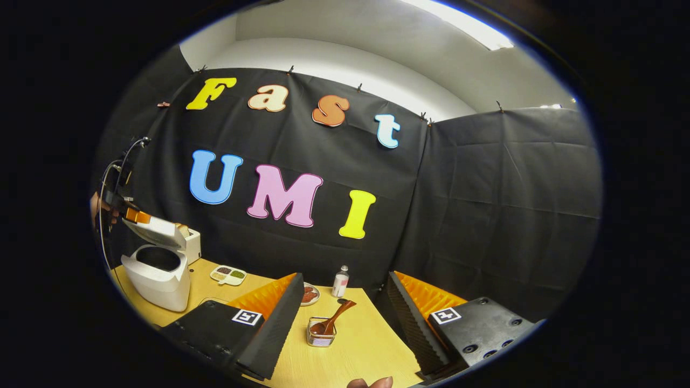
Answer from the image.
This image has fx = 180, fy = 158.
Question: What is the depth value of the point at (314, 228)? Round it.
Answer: approx. 90 centimetres

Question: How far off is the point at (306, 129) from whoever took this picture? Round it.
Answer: approx. 90 centimetres

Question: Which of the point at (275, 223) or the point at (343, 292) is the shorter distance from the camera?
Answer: the point at (343, 292)

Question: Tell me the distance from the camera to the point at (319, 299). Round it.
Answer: approx. 64 centimetres

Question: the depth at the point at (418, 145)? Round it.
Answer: approx. 115 centimetres

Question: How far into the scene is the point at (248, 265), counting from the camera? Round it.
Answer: approx. 79 centimetres

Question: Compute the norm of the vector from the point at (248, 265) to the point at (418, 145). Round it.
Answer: approx. 143 centimetres

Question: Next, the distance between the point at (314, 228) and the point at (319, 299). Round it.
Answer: approx. 42 centimetres

